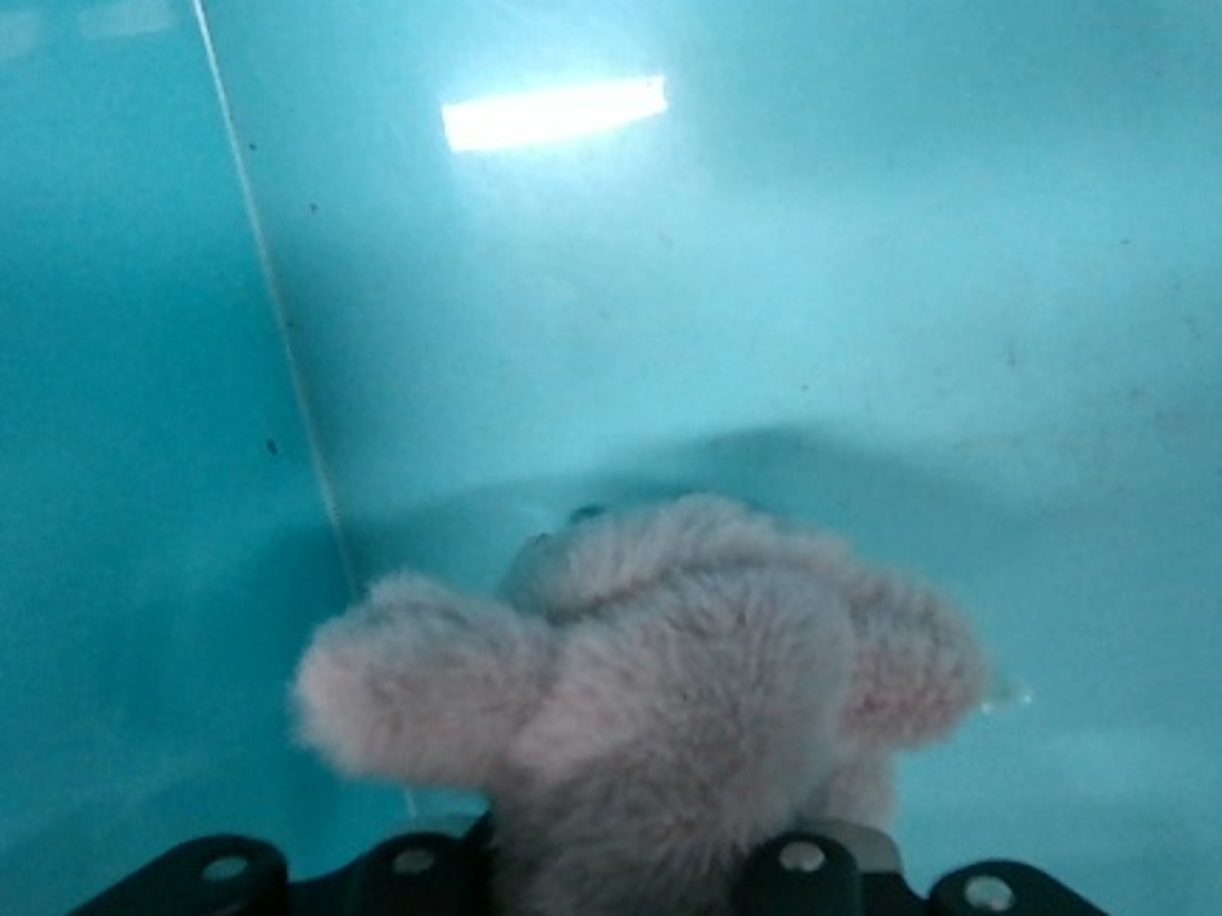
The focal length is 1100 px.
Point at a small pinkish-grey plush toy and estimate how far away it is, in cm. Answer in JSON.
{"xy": [687, 679], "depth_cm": 12.0}
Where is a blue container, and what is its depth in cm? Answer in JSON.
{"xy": [1073, 174], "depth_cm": 15.6}
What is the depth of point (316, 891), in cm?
11.3
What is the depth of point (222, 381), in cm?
16.1
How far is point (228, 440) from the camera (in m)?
0.16
